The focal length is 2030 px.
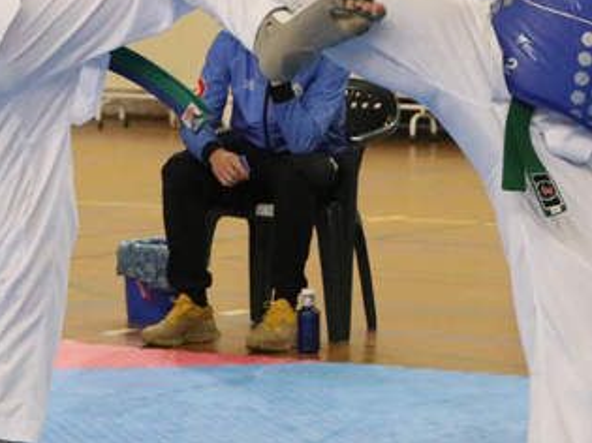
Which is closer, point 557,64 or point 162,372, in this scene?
point 557,64

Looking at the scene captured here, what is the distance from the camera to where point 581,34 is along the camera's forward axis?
4429 millimetres

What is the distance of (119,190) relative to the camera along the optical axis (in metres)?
13.9

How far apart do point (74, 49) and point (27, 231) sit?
46 cm

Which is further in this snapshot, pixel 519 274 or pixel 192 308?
pixel 192 308

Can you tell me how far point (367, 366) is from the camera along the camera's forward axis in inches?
299

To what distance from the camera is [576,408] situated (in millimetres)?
4527

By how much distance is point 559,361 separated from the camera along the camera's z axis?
14.9ft

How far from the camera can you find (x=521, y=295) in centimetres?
463

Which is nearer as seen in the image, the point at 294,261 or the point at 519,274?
the point at 519,274

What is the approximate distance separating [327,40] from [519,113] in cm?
55

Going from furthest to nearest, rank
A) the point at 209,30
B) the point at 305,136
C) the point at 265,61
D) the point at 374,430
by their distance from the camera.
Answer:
1. the point at 209,30
2. the point at 305,136
3. the point at 374,430
4. the point at 265,61

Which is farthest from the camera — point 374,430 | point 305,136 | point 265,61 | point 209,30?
point 209,30

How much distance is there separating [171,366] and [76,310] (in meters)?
1.52

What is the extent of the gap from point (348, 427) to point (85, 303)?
2921mm

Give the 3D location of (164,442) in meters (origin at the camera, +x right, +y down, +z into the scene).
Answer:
(-0.40, 0.68, 6.31)

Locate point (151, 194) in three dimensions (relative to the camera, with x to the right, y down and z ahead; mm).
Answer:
(-967, -184, 13650)

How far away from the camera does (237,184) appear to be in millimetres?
8049

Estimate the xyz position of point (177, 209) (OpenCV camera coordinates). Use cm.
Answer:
(-47, -5, 807)

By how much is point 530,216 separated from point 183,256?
12.0ft

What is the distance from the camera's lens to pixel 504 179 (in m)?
4.56

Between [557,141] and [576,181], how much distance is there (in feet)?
0.38

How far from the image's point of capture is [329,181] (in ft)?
26.4
